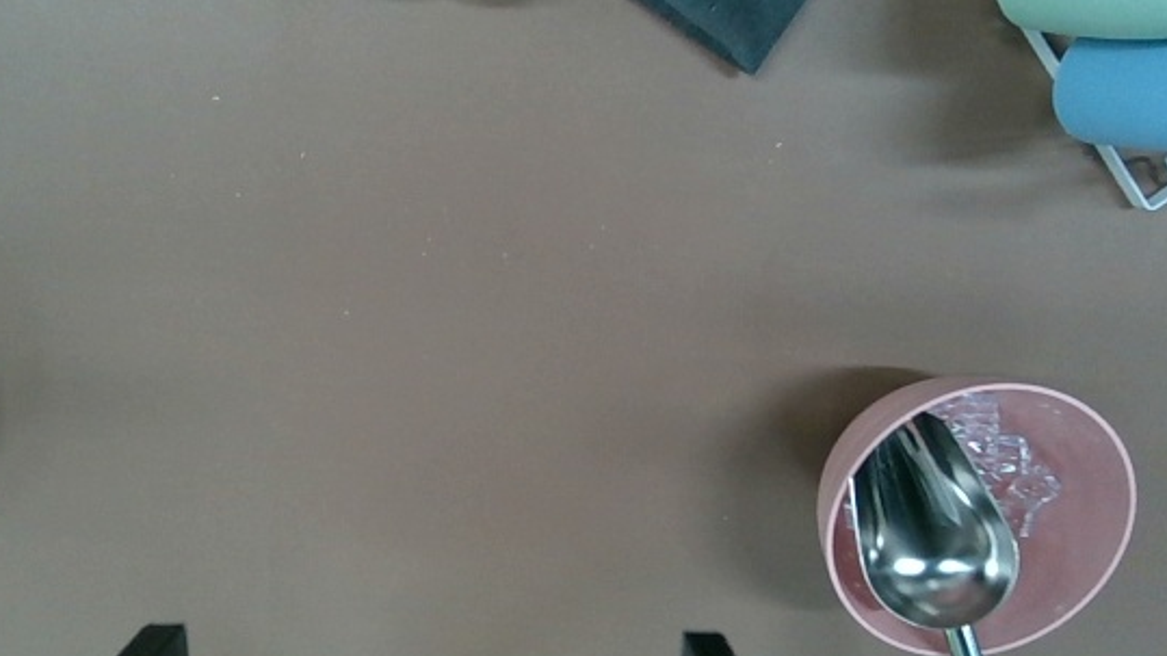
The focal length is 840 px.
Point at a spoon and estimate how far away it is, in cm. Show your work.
Pixel: (936, 542)
Edges: (909, 620), (1016, 555)
Apparent size = √((1016 - 909)² + (620 - 555)²) = 125 px
Actual size ≈ 8.1 cm
Distance from the camera = focal length × actual size / apparent size = 840 × 8.1 / 125 = 54.4 cm
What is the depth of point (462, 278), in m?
0.59
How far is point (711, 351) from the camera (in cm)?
60.2
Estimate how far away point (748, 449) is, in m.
0.62
